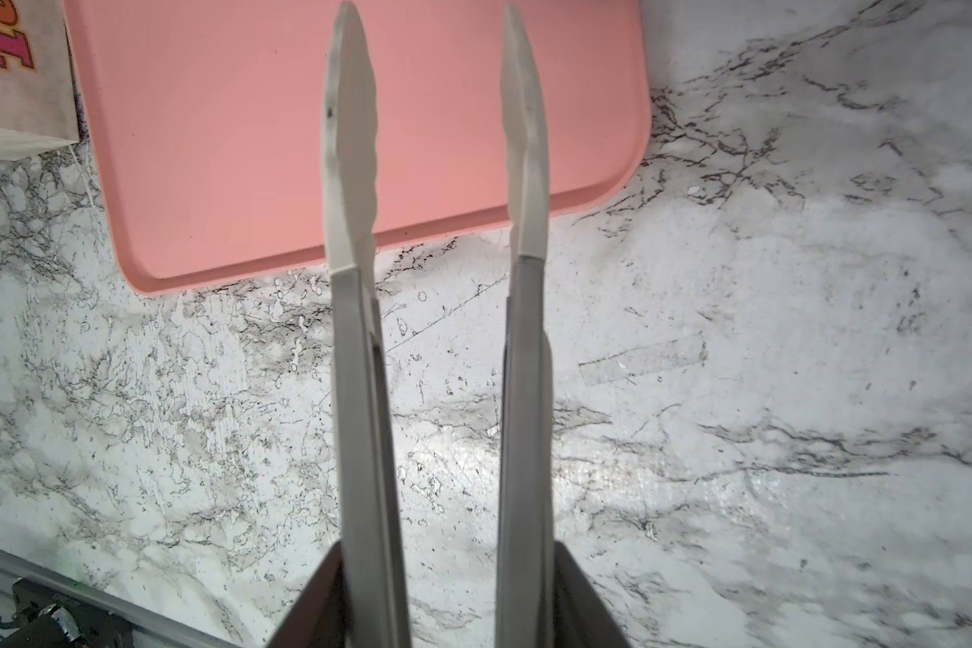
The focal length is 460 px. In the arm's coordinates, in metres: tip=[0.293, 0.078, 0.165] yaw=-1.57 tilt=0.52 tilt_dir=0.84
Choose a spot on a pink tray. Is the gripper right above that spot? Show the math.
Pink tray: at (197, 4)
Where the gripper would land: (446, 568)
Gap right in the image ~ -0.237 m
Gap up in the image ~ 0.209 m
Image right, in the arm's axes = (cos(yaw), sin(yaw)) = (cos(-1.57), sin(-1.57)) = (0.001, -1.000)
Image up, in the arm's axes = (-sin(yaw), cos(yaw)) = (1.000, 0.001)
Move = gap right * image right + gap up * image up = -0.237 * (0.001, -1.000) + 0.209 * (1.000, 0.001) = (0.209, 0.237) m
Target = tip + move = (0.293, 0.078) + (0.209, 0.237) = (0.502, 0.315) m
Distance to move = sqrt(0.209**2 + 0.237**2) = 0.316 m
Lined up (within 0.02 m)? 0.316 >= 0.02, so no
